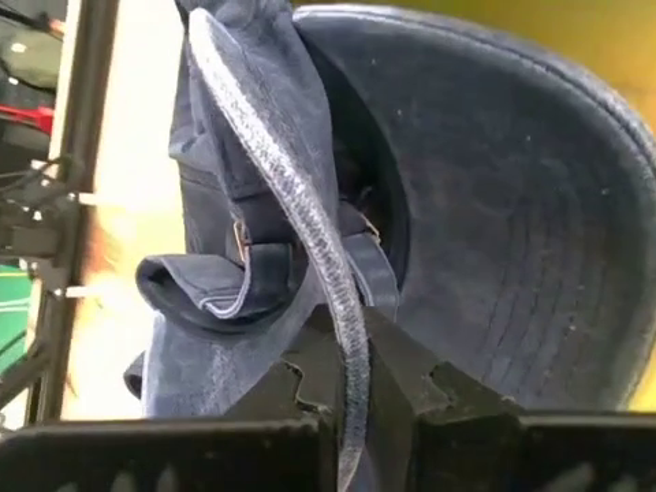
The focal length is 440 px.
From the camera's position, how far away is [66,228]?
46.3 centimetres

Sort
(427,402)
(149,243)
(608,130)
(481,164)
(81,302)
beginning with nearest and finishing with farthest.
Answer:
(427,402) < (608,130) < (481,164) < (149,243) < (81,302)

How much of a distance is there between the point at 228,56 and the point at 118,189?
34.7cm

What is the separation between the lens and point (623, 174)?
115 mm

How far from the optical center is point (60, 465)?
3.4 centimetres

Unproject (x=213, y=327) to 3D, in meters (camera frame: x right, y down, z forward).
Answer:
(-0.040, 0.028, 0.152)

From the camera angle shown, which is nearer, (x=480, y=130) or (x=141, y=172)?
(x=480, y=130)

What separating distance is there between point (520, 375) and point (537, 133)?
0.259ft

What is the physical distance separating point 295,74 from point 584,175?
8.2 cm

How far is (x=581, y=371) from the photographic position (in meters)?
0.140

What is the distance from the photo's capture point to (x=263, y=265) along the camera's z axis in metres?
0.141

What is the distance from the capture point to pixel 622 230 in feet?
0.403

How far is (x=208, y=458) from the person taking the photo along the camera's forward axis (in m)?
0.035

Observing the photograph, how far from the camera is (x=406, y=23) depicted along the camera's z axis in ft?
0.371

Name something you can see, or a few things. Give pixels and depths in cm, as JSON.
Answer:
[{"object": "hat", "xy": [339, 321], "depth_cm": 8.4}]

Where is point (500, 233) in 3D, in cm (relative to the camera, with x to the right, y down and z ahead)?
(5.6, -0.4, 14.7)

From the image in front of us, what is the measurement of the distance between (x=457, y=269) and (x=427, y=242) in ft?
0.046

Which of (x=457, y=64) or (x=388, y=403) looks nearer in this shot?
(x=388, y=403)
